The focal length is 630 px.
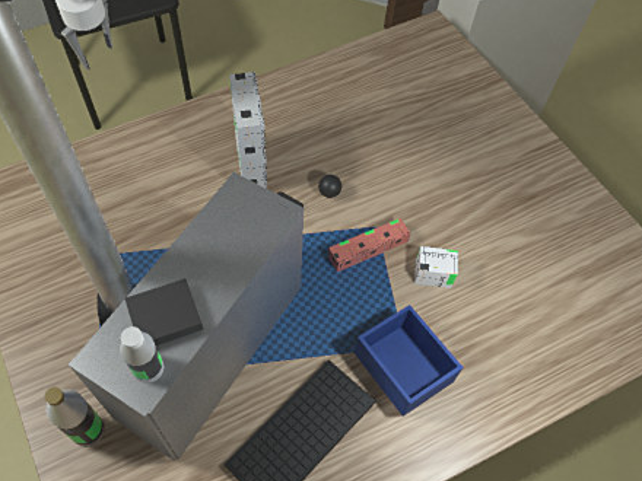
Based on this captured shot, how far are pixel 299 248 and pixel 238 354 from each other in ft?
0.793

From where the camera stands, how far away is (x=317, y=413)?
48.82 inches

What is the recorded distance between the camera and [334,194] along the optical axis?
151.2cm

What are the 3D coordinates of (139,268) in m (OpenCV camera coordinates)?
(-0.414, 0.064, 1.413)

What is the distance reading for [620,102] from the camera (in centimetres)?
266.2

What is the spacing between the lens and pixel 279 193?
5.037ft

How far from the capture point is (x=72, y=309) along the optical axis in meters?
1.350

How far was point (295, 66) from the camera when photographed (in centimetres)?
178.3

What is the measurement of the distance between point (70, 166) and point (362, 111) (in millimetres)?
994

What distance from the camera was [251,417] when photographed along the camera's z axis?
4.074 ft

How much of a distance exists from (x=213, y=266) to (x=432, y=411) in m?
0.541

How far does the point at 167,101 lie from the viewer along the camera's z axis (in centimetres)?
257.3

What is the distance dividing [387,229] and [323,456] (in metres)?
0.533

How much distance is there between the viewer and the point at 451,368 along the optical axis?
126.3 cm

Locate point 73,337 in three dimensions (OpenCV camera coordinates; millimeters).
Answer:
(-532, 208, 1315)

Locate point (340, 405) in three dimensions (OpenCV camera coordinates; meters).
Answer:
(0.039, 0.331, 1.248)

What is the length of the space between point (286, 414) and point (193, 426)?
0.609 ft
